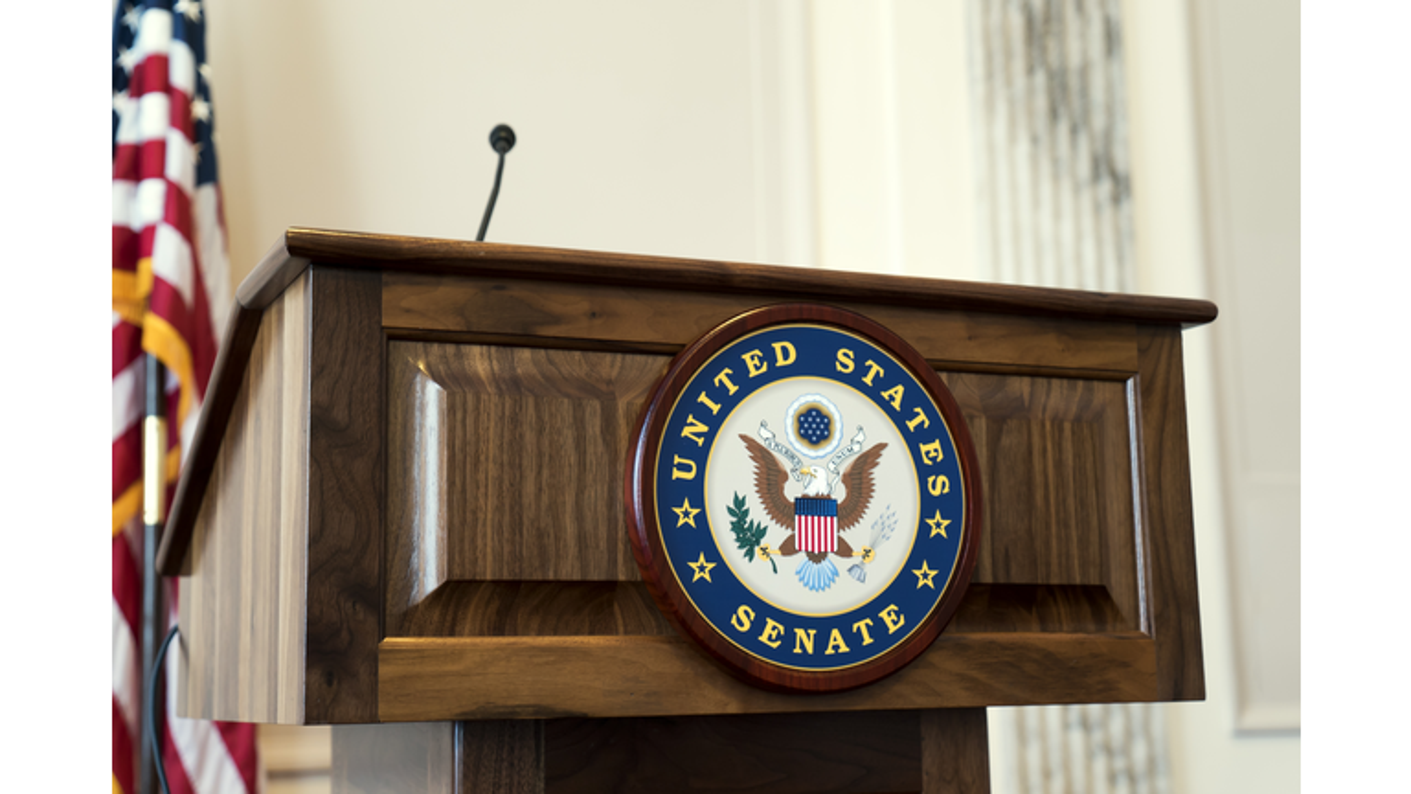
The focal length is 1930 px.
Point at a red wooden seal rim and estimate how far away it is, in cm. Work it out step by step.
Location: (656, 550)
Edge pixels: (737, 318), (836, 690)
Span in the image = sqrt((836 - 737)^2 + (690 - 318)^2) = 385 px
Actual span ≈ 29.4 cm
Distance from the camera = focal length * actual span / span in the image = 1930 * 29.4 / 385 = 147.4 cm
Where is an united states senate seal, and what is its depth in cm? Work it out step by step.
Location: (803, 497)
Edge pixels: (763, 309), (847, 688)
Span in the image = sqrt((847 - 763)^2 + (688 - 309)^2) = 388 px
Actual span ≈ 30.6 cm
Distance from the camera = focal length * actual span / span in the image = 1930 * 30.6 / 388 = 152.2 cm
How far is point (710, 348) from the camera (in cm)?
150.7
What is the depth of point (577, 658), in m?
1.443
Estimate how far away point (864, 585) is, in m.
1.531
